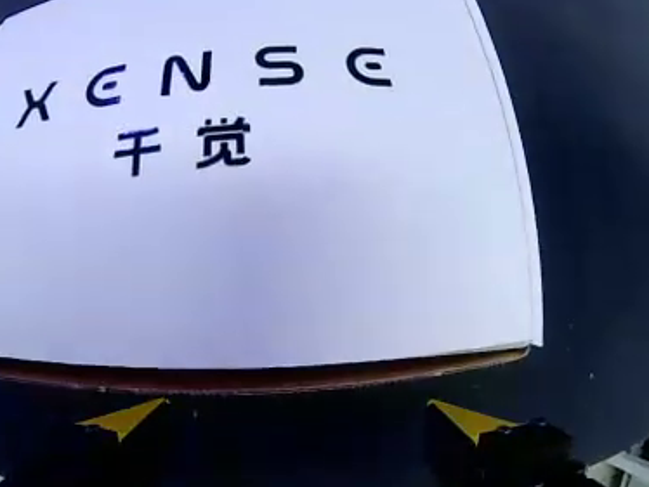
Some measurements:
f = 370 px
What is the distance between the camera and the point at <365, 295>? 9.1 cm.
Tell me the distance from the viewpoint to the box at <245, 179>. 9.1 cm.
Please report the distance between the lens and the point at <183, 224>. 8.7 cm.
